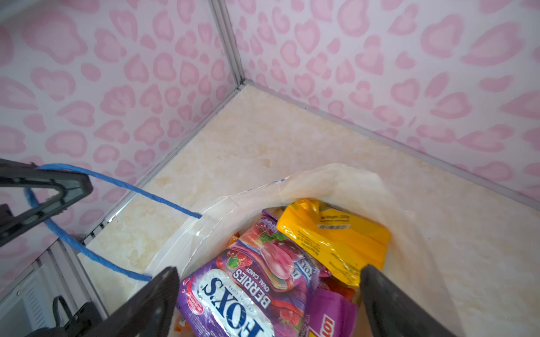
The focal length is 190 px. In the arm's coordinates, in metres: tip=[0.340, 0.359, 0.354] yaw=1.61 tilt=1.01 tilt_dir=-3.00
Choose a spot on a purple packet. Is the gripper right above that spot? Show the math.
Purple packet: pixel (246, 296)
Where the gripper would land: (287, 283)
Error right in the image ≈ -0.042 m
Error up in the image ≈ -0.010 m
Image right, in the arm's axes = (cos(yaw), sin(yaw)) = (cos(1.61), sin(1.61)) = (-0.039, 0.999)
Image up, in the arm's axes = (-sin(yaw), cos(yaw)) = (-0.999, -0.039)
Move = error right × image right + error up × image up = -0.042 × (-0.039, 0.999) + (-0.010) × (-0.999, -0.039) = (0.012, -0.042) m
Target = tip + move = (0.340, 0.359) + (0.012, -0.042) = (0.352, 0.317) m
Length of the move = √(0.012² + (-0.042)²) = 0.044 m
Lined up (within 0.02 m)? 0.044 ≥ 0.02, so no
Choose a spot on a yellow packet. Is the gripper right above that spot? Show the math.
Yellow packet: pixel (342, 239)
Where the gripper would land: (287, 283)
Error right in the image ≈ 0.069 m
Error up in the image ≈ 0.043 m
Image right, in the arm's axes = (cos(yaw), sin(yaw)) = (cos(1.61), sin(1.61)) = (-0.039, 0.999)
Image up, in the arm's axes = (-sin(yaw), cos(yaw)) = (-0.999, -0.039)
Move = error right × image right + error up × image up = 0.069 × (-0.039, 0.999) + 0.043 × (-0.999, -0.039) = (-0.046, 0.067) m
Target = tip + move = (0.340, 0.359) + (-0.046, 0.067) = (0.294, 0.426) m
Length of the move = √((-0.046)² + 0.067²) = 0.081 m
Lined up (within 0.02 m)? 0.081 ≥ 0.02, so no
